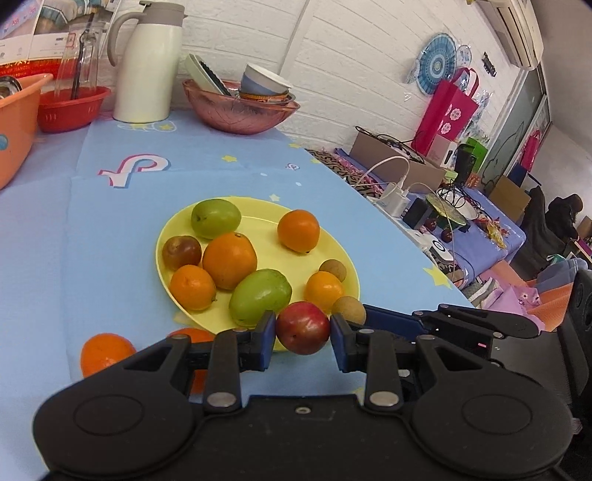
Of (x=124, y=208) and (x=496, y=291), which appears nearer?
(x=124, y=208)

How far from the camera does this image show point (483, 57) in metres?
0.934

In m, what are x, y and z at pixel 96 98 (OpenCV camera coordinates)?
(-0.366, -0.273, 0.324)

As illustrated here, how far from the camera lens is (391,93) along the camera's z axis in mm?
877

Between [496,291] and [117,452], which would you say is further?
[496,291]

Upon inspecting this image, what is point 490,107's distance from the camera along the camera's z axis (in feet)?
4.255

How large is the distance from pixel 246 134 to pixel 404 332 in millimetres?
493

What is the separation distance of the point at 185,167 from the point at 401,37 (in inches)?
34.93

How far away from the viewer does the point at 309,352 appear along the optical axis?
0.144 meters

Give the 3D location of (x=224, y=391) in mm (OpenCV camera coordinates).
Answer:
(-21, 36, 63)

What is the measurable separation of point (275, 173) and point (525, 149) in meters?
2.955

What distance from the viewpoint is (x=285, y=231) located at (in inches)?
10.41

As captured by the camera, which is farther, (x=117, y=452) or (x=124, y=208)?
(x=124, y=208)

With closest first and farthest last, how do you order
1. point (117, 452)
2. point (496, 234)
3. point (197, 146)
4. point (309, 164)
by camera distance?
point (117, 452) → point (197, 146) → point (309, 164) → point (496, 234)

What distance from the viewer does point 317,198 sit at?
401mm

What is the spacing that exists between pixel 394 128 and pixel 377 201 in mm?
601

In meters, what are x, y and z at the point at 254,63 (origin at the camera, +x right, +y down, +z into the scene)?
(-0.128, -0.487, 0.575)

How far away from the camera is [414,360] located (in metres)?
0.091

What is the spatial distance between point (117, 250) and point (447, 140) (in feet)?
4.453

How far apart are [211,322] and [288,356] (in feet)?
0.199

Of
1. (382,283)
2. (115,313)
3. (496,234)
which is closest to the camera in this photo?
(115,313)

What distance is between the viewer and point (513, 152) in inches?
78.82

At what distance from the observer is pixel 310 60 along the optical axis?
64.2 centimetres
